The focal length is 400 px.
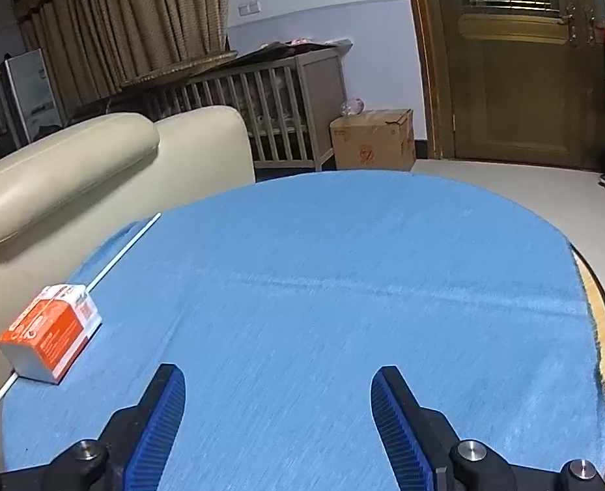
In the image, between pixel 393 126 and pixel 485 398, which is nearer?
pixel 485 398

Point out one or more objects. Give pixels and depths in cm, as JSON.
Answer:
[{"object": "blue cloth", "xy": [333, 328], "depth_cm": 44.0}, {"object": "thin white stick", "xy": [121, 252], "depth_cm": 63.2}]

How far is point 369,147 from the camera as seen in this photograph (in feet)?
7.713

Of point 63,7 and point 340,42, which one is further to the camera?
point 63,7

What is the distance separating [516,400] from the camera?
1.074ft

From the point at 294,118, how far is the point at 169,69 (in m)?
1.095

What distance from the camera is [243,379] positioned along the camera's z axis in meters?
0.377

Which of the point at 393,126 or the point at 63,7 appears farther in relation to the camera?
the point at 63,7

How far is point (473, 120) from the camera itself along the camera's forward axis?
247.2cm

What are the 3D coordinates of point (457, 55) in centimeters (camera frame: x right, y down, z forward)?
(103.4, -125.2, 228.2)

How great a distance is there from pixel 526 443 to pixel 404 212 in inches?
18.47

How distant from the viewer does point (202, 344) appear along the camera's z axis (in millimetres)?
427

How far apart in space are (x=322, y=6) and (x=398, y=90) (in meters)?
0.791

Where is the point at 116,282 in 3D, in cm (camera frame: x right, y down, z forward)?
(-28.0, 5.4, 55.7)

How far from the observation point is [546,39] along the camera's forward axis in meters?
1.950

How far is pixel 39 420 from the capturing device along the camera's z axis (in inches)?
12.76

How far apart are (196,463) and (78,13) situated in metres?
4.192

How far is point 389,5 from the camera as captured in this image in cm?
224.4
